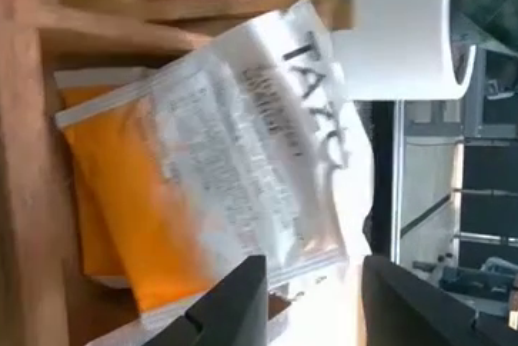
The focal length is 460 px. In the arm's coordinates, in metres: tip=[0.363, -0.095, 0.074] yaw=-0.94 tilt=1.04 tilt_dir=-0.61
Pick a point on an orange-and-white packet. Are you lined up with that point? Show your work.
Orange-and-white packet: pixel (199, 163)
Going straight down, the gripper lands at: (219, 257)
Offset right in the image ≈ -0.007 m
Offset up in the image ≈ 0.026 m
Image right, in the arm's axes = (cos(yaw), sin(yaw)) = (cos(-0.94), sin(-0.94)) = (0.590, -0.808)
Image up, in the arm's axes = (-sin(yaw), cos(yaw)) = (0.808, 0.590)
Move = offset right × image right + offset up × image up = -0.007 × (0.590, -0.808) + 0.026 × (0.808, 0.590) = (0.017, 0.021) m
Target = tip + move = (0.363, -0.095) + (0.017, 0.021) = (0.380, -0.074) m
Length of the move = √(0.017² + 0.021²) = 0.027 m
Lined up (within 0.02 m)? 0.027 ≥ 0.02, so no
